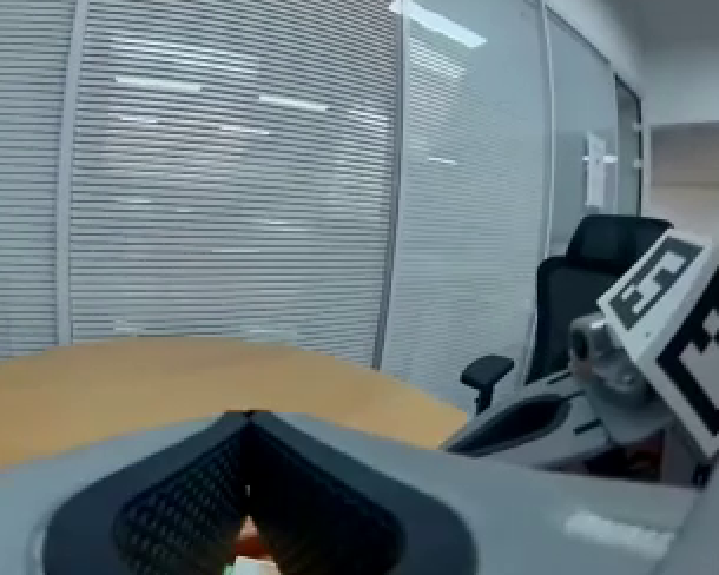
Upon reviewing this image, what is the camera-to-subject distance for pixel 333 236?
1.209 metres

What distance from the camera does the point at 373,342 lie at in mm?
1421

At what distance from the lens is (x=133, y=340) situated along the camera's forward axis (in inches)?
30.89

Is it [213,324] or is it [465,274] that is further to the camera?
[465,274]

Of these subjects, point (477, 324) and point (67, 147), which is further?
point (477, 324)

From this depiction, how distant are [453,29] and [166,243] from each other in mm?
1493

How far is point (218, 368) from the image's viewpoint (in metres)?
0.740

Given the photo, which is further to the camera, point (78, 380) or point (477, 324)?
point (477, 324)

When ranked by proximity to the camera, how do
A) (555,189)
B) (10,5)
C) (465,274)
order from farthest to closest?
1. (555,189)
2. (465,274)
3. (10,5)

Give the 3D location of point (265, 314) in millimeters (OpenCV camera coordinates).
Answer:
(-299, 92, 1123)

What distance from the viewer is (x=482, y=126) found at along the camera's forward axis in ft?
5.080

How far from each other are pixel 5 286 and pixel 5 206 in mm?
225

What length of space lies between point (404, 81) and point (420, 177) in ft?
1.232

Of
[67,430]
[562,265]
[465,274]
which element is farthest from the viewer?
[465,274]

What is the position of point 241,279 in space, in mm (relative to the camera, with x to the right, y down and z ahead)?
(-357, -21, 1048)

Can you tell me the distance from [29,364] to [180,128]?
28.58 inches

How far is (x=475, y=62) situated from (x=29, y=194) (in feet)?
5.950

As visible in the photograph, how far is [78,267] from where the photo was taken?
0.757 meters

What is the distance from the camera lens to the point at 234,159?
0.950 meters

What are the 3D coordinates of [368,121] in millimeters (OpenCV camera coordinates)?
(53, -583, 1194)

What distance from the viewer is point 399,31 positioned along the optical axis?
1196 millimetres

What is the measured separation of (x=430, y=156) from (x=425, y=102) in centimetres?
21.7

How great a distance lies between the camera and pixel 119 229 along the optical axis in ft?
2.627
